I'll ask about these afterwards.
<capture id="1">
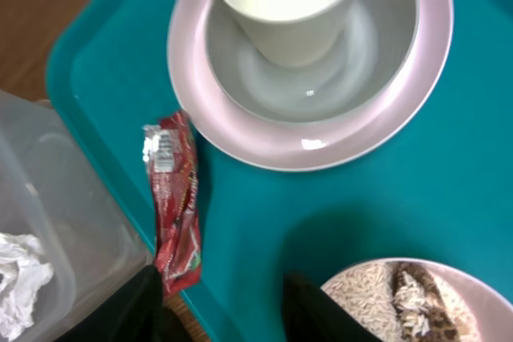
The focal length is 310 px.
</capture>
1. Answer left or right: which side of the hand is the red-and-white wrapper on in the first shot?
Left.
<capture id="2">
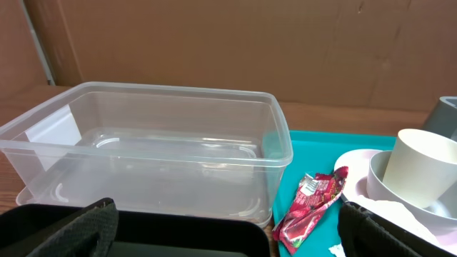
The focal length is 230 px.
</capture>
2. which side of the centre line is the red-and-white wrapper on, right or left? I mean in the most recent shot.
Right.
